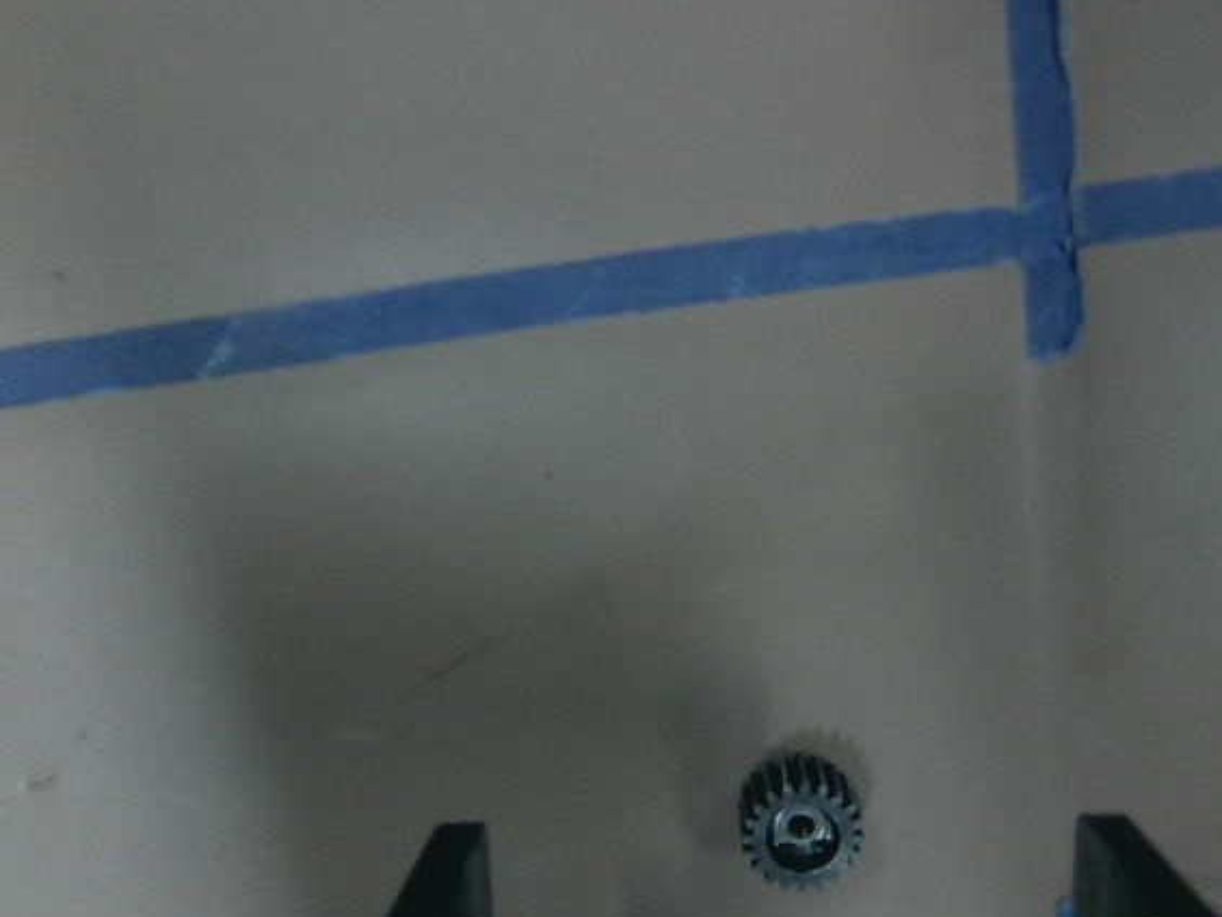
Quick check: width of the gear at (801, 814)?
Options: 18 centimeters | 4 centimeters | 2 centimeters | 9 centimeters
2 centimeters
Estimate depth: the gear at (801, 814).
Options: 37 centimeters | 18 centimeters | 26 centimeters | 13 centimeters
18 centimeters
